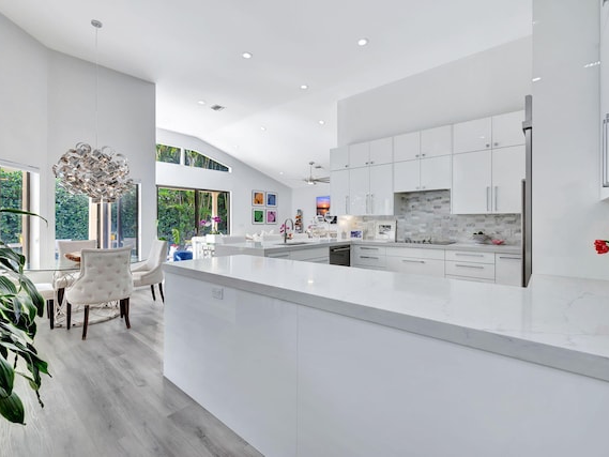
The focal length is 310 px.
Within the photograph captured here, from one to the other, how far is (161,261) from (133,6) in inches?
123

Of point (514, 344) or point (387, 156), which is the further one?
point (387, 156)

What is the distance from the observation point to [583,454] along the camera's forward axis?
0.68m

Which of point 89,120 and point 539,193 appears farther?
point 89,120

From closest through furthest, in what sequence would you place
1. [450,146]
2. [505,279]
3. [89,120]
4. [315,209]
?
[505,279]
[450,146]
[89,120]
[315,209]

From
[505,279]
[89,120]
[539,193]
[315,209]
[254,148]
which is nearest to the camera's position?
[539,193]

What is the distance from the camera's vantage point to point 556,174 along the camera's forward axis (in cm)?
161

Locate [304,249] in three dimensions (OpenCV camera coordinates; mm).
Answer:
(4, 269, 3915)

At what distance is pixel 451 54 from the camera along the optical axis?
13.4 feet

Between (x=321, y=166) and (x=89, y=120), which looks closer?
(x=89, y=120)

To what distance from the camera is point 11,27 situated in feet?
12.9

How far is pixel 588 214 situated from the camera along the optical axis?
1529mm

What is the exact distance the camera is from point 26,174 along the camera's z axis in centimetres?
434

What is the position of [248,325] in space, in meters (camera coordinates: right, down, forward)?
(-0.29, 0.50, 1.62)

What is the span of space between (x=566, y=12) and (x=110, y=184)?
4.51 metres

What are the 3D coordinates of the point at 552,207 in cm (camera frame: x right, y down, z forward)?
(132, -11, 162)

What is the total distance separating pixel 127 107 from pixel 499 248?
591 cm

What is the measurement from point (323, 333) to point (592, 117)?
66.3 inches

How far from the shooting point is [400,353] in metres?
1.00

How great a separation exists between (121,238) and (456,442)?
5896mm

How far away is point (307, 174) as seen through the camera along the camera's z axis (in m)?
11.0

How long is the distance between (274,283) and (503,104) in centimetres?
405

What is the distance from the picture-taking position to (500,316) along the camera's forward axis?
92cm
